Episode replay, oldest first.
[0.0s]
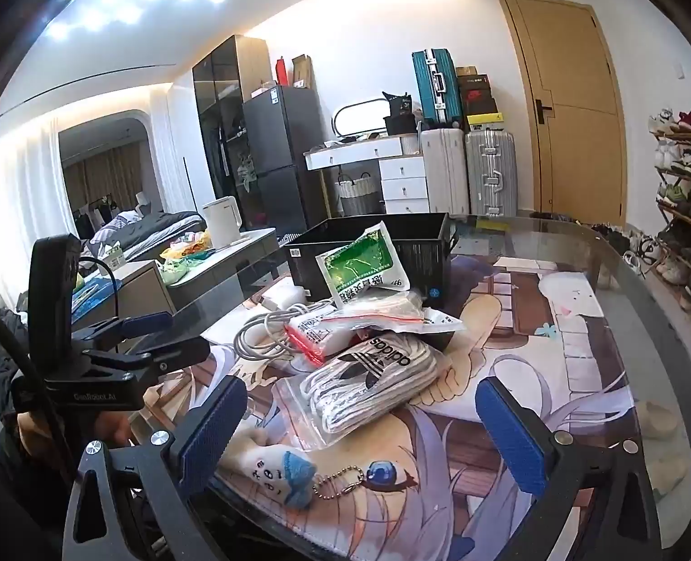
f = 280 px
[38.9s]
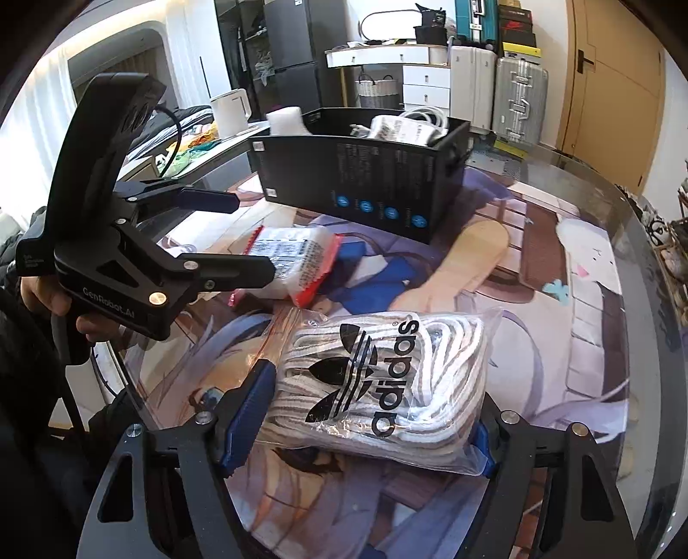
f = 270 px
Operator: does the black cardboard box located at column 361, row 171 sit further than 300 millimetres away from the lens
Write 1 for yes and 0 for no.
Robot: 0
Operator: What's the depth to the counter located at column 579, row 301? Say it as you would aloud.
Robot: one hundred forty-five millimetres
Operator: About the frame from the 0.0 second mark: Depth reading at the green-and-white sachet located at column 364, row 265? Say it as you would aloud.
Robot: two hundred sixty-five millimetres
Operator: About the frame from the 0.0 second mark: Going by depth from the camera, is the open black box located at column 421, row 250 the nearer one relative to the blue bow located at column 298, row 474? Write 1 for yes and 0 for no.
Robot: 0
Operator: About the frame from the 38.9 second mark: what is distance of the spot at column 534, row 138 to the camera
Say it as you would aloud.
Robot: one thousand one hundred ninety-five millimetres
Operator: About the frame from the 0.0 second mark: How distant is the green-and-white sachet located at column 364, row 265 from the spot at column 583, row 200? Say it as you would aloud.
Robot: two thousand five hundred sixteen millimetres
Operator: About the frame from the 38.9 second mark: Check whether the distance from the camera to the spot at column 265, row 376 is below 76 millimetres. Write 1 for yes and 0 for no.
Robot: 0
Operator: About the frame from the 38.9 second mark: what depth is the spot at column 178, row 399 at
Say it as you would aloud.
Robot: one hundred twenty-three millimetres
